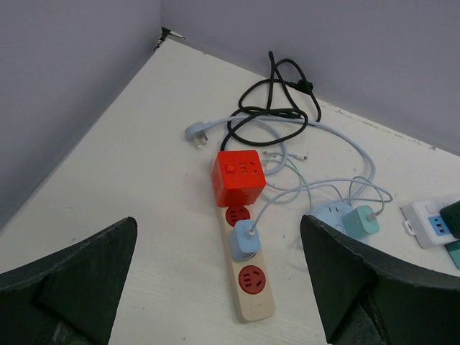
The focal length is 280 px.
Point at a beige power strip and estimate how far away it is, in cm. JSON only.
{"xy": [255, 305], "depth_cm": 34.7}
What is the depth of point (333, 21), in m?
0.524
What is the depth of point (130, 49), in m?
0.558
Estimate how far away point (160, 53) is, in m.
0.593
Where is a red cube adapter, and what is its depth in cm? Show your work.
Location: (239, 178)
Edges: (235, 150), (241, 205)
Size in the image = sqrt((241 - 235)^2 + (205 - 150)^2) = 55 px
Real size: about 7.8 cm
Distance = focal length * real size / size in the image = 280 * 7.8 / 55 = 39.7 cm
